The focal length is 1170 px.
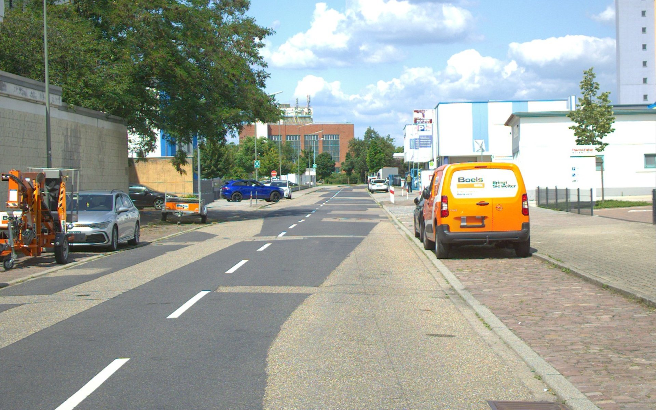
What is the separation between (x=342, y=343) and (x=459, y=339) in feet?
4.34

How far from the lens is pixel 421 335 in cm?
1228

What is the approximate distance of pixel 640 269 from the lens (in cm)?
1774

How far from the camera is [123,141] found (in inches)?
1766

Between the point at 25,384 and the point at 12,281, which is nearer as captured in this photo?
the point at 25,384

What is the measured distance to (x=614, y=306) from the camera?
14.2 m

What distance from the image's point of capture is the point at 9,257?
71.8ft

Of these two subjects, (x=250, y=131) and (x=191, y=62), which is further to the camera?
(x=250, y=131)

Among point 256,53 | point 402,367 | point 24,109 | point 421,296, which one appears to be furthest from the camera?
point 256,53

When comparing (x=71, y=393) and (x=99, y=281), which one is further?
(x=99, y=281)

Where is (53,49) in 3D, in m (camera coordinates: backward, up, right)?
(-39.76, 5.12, -9.24)

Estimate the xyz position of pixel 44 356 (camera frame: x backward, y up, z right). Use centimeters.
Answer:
(-1084, -143, -261)

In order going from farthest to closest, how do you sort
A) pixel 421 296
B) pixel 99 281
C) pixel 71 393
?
pixel 99 281, pixel 421 296, pixel 71 393

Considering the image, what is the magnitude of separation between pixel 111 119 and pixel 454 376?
1361 inches

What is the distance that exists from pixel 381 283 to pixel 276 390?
8.99 meters

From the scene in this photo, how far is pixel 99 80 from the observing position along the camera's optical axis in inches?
1526

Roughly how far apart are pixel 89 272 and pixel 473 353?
11983 millimetres

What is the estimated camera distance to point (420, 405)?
8521 millimetres

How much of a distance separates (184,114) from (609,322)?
3399 cm

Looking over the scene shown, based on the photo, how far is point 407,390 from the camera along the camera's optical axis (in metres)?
9.19

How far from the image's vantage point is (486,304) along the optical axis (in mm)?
15215

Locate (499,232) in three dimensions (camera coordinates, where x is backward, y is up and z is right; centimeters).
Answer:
(-2202, -60, 326)

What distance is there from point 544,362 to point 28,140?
24941mm
